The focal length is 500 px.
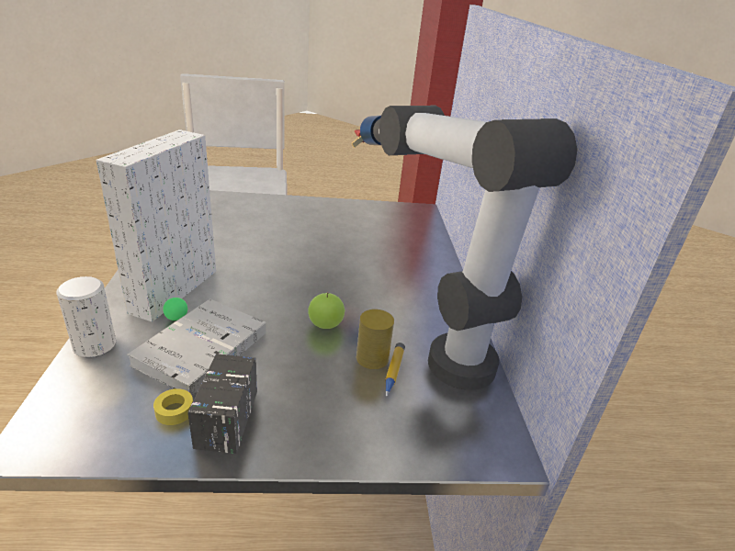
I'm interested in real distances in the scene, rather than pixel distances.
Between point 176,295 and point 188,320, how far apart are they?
99mm

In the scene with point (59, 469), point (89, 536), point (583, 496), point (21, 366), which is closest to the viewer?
point (59, 469)

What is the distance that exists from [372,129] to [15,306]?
1787 millimetres

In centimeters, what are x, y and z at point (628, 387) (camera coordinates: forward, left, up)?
(194.3, -101.0, -43.5)

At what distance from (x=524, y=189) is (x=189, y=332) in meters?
0.593

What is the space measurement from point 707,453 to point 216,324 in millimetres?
1710

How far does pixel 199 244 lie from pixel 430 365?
51.2 cm

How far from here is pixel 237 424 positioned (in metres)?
0.685

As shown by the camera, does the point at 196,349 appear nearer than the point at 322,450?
No

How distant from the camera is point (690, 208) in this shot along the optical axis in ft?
1.548

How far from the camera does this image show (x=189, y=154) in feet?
2.965

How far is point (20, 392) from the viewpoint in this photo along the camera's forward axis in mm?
1659

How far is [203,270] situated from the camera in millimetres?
1039

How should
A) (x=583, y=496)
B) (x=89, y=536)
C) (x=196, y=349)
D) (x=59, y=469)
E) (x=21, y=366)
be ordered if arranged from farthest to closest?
(x=21, y=366)
(x=583, y=496)
(x=89, y=536)
(x=196, y=349)
(x=59, y=469)

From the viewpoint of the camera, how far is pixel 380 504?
1.430 m

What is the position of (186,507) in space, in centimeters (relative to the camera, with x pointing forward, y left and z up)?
(137.1, 49.2, -63.3)

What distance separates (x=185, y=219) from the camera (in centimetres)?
93.9

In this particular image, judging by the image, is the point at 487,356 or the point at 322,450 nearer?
the point at 322,450

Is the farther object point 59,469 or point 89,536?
point 89,536

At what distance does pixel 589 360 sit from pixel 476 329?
0.701 ft

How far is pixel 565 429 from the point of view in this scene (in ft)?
2.187

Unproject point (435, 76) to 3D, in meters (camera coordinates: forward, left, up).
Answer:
(1.827, -0.249, 0.723)

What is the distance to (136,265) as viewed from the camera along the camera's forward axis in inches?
34.07
